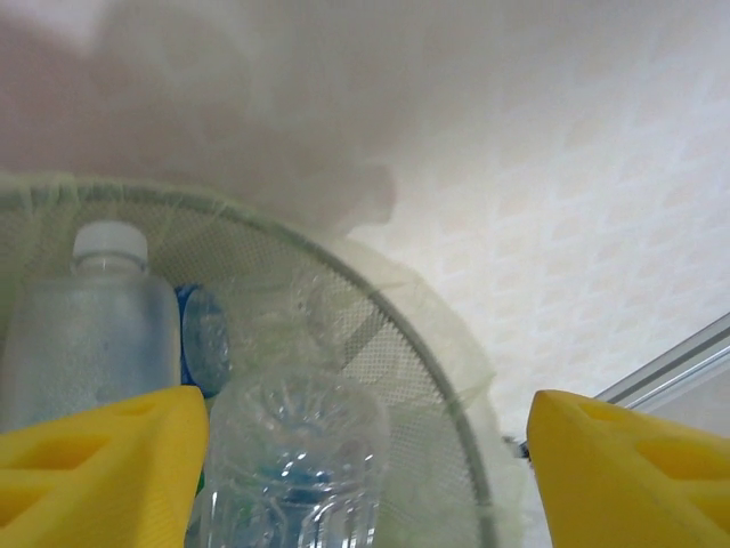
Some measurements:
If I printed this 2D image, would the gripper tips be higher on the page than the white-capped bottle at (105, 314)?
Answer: no
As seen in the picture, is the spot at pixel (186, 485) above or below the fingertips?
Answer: below
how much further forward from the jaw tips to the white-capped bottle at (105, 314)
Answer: 6.7 centimetres
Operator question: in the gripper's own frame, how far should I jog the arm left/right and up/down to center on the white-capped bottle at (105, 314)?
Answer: 9.9 centimetres left / 2.3 centimetres down
